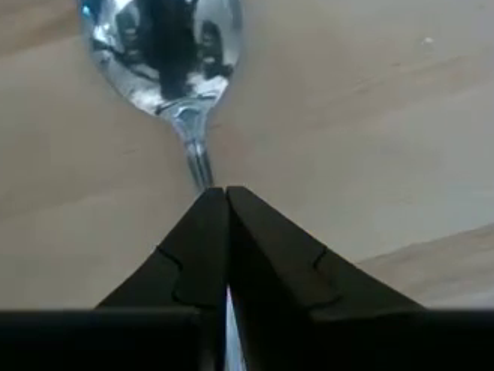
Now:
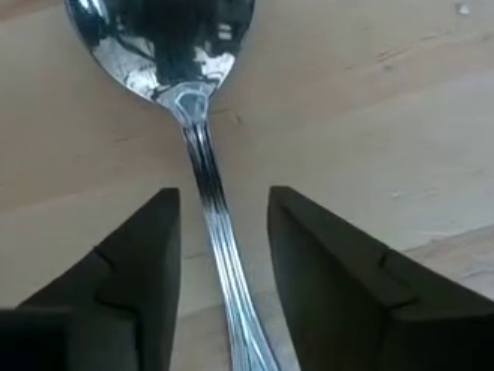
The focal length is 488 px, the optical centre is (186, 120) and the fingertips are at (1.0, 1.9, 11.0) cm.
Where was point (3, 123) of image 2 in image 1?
[30, 136]
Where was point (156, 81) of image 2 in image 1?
[160, 99]
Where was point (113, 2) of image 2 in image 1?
[122, 36]
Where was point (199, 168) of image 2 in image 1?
[196, 174]
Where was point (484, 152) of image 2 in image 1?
[455, 165]
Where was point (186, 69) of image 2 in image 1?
[185, 89]
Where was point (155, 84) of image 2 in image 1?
[158, 102]
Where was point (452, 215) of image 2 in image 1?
[430, 222]
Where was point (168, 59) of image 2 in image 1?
[169, 81]
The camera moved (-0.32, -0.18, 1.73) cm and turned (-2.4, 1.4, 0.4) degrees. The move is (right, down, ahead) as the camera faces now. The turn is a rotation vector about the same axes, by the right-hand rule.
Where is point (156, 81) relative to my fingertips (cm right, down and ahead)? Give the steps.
Match in image 1: (160, 99)
Lens distortion: small
With the camera's turn undone = (160, 99) rotated by (2.4, -1.4, -0.4) degrees = (148, 79)
Shift in x = 148 - 156 = -8 px, too small to triangulate
Depth by eye ≈ 9.8 cm
Right of the camera = (x - centre x) · depth / focal length = (156 - 186) · 9.8 / 488 = -0.6 cm
Down from the camera = (y - centre y) · depth / focal length = (81 - 120) · 9.8 / 488 = -0.8 cm
Offset = (right, down, depth) - fingertips = (-0.6, -0.8, 9.8) - (1.0, 1.9, 11.0) = (-1.6, -2.7, -1.2) cm
Between the fingers? no
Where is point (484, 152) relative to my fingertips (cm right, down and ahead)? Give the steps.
Match in image 1: (455, 165)
Lens distortion: small
With the camera's turn undone = (455, 165) rotated by (2.4, -1.4, -0.4) degrees = (439, 142)
Shift in x = 439 - 484 = -45 px
Pixels from centre = 439 - 186 = 253 px
Depth = (focal length · move right - pixels from centre · move ahead) / shift = (488 · (-0.32) - 253 · 1.73) / (-45) = (-156.16 - 437.69) / (-45) = -593.85 / (-45) = 13.2 cm
Right of the camera = (x - centre x) · depth / focal length = (484 - 186) · 13.2 / 488 = 8.1 cm
Down from the camera = (y - centre y) · depth / focal length = (152 - 120) · 13.2 / 488 = 0.9 cm
Offset = (right, down, depth) - fingertips = (8.1, 0.9, 13.2) - (1.0, 1.9, 11.0) = (7.1, -1.0, 2.2) cm
Between the fingers? no
